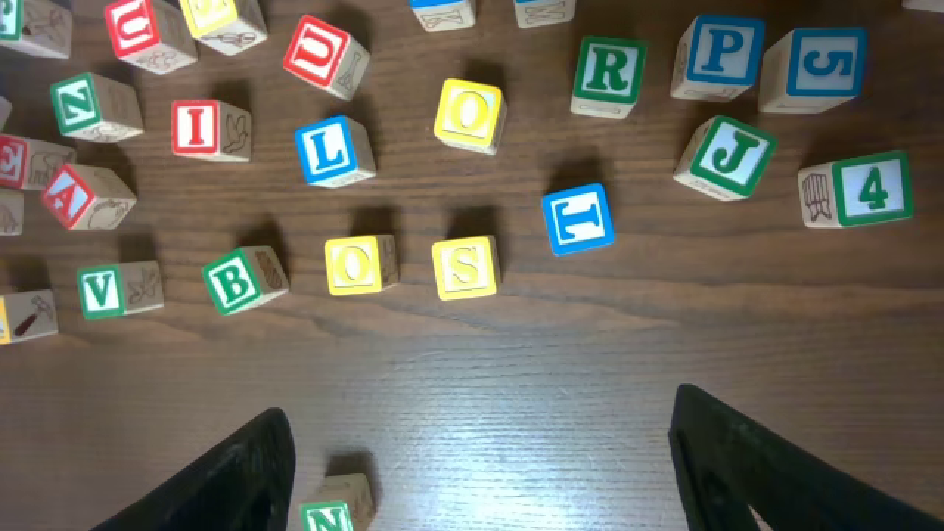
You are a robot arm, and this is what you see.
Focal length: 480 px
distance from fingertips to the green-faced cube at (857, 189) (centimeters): 22.0
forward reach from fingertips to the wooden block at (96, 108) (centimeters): 21.2
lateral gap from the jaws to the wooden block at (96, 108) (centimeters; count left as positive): +21.5
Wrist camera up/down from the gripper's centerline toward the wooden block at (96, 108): up
